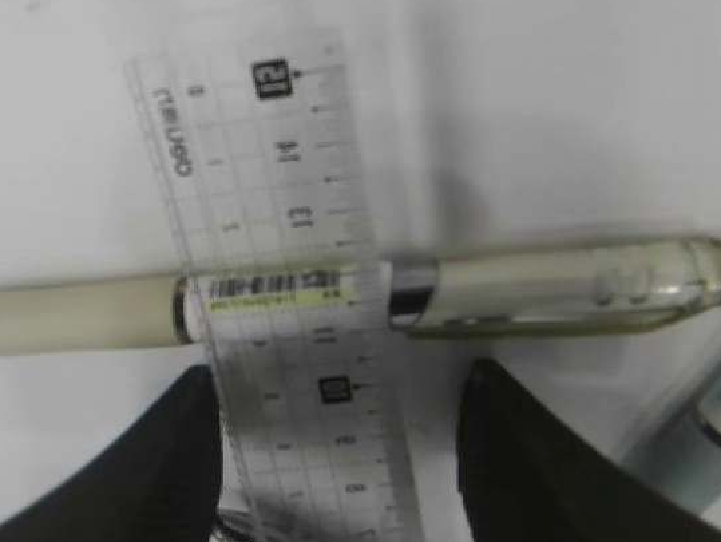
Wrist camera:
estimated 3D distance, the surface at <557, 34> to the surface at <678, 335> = 0.05 meters
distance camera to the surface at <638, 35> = 0.09 meters
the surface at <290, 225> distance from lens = 0.10 meters
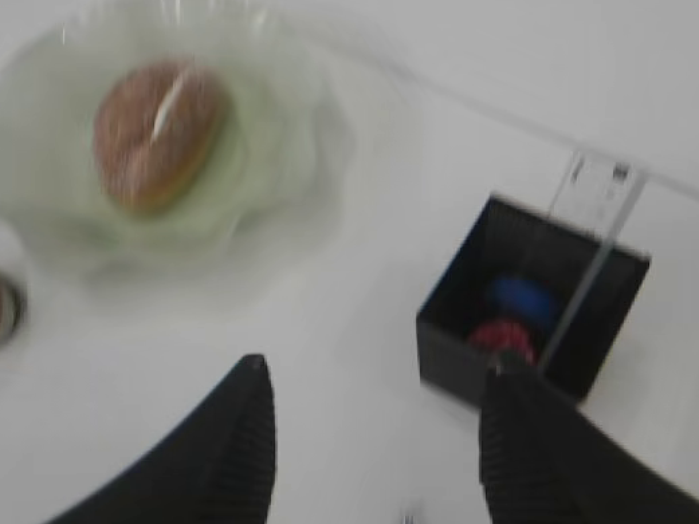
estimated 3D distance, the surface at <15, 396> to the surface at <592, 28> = 0.44 meters
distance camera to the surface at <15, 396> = 0.40 meters
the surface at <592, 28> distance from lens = 0.45 meters
